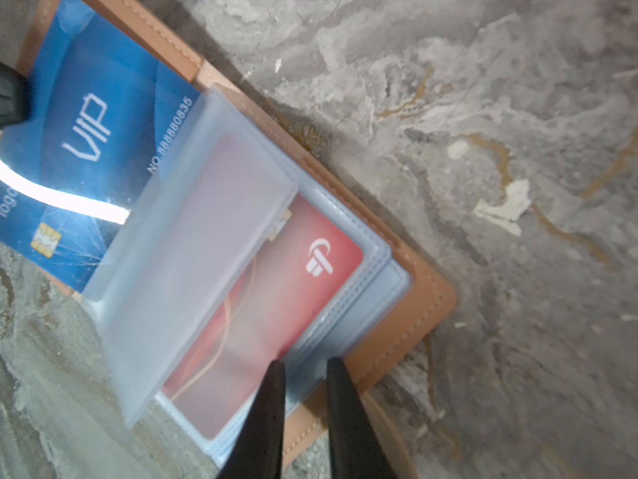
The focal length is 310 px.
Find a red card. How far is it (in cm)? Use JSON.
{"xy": [300, 268], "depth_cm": 8.9}
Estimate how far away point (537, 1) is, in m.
0.075
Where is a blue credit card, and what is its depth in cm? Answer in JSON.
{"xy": [74, 163], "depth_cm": 10.4}
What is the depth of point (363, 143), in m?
0.091
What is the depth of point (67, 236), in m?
0.109
